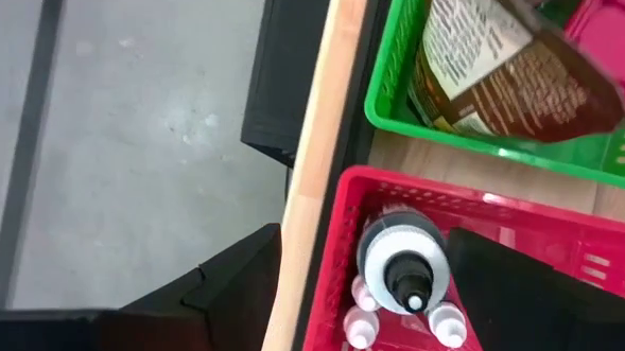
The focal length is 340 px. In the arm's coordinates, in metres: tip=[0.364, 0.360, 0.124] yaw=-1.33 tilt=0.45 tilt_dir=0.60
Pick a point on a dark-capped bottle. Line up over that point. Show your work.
Dark-capped bottle: at (404, 265)
Where the gripper would land: (367, 237)
Offset right in the image ≈ 0.012 m
Offset up in the image ≈ -0.008 m
Image right, in the arm's axes = (cos(yaw), sin(yaw)) = (cos(-1.33), sin(-1.33)) = (0.238, -0.971)
Image up, in the arm's axes = (-sin(yaw), cos(yaw)) = (0.971, 0.238)
Move = offset right · image right + offset up · image up = 0.012 · (0.238, -0.971) + (-0.008) · (0.971, 0.238) = (-0.005, -0.014) m
New position = tip + move = (0.364, 0.360) + (-0.005, -0.014) = (0.359, 0.346) m
Distance to move = √((-0.005)² + (-0.014)²) = 0.015 m
Already lined up (within 0.02 m)? 0.015 < 0.02, so yes
